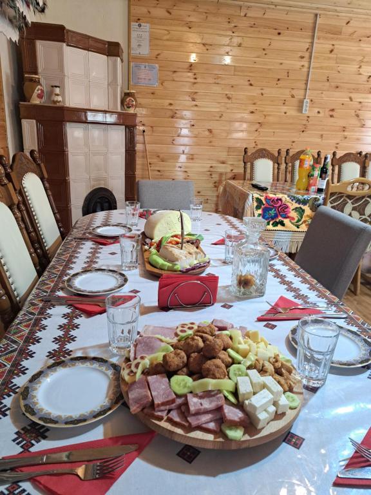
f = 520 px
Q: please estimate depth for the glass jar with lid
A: 1.465 m
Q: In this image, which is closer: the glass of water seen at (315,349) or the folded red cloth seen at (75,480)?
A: The folded red cloth
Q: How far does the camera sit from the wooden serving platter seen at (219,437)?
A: 0.864 m
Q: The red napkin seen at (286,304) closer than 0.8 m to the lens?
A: No
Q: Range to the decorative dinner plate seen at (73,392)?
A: 0.984 m
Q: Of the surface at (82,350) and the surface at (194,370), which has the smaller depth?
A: The surface at (194,370)
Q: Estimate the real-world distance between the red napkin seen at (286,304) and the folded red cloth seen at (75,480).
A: 0.767 m
